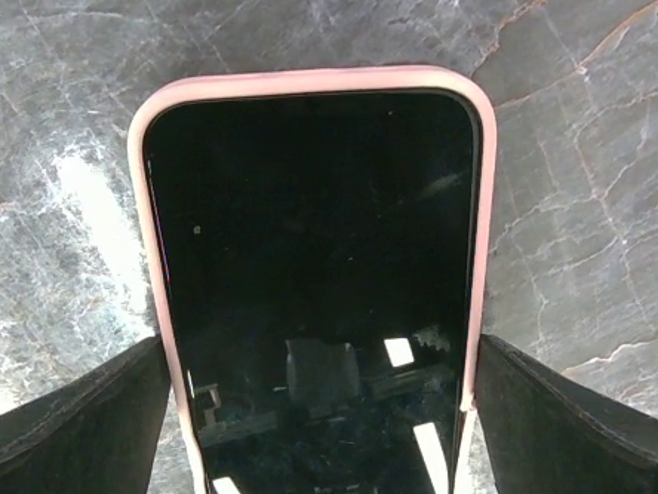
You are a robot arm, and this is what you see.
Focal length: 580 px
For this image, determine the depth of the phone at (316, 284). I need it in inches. 5.3 in
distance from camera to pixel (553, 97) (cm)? 12.8 cm
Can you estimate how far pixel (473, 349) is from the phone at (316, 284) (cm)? 4.4 cm
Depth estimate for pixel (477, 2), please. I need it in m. 0.119 m
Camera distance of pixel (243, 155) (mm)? 121 mm
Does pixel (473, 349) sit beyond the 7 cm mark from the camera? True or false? true
